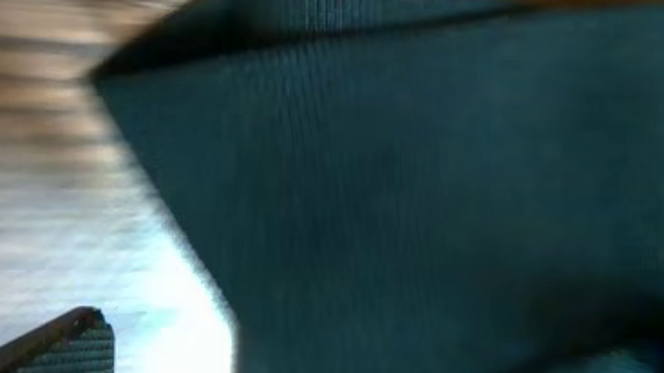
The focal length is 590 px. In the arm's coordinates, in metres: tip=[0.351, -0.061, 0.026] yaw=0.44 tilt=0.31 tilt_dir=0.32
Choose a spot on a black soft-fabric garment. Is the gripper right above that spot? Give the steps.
Black soft-fabric garment: at (483, 183)
Spot straight below the gripper: (341, 221)
Error right in the image ~ 0.031 m
Error up in the image ~ 0.007 m
Image right, in the arm's axes = (cos(yaw), sin(yaw)) = (cos(0.44), sin(0.44)) = (0.905, 0.426)
Image up, in the arm's axes = (-sin(yaw), cos(yaw)) = (-0.426, 0.905)
Move = error right * image right + error up * image up = 0.031 * (0.905, 0.426) + 0.007 * (-0.426, 0.905) = (0.025, 0.020) m
New position = tip + move = (0.351, -0.061) + (0.025, 0.020) = (0.376, -0.041) m
Length of the move = sqrt(0.025**2 + 0.020**2) = 0.032 m
Lined up (within 0.02 m)? 0.032 >= 0.02, so no
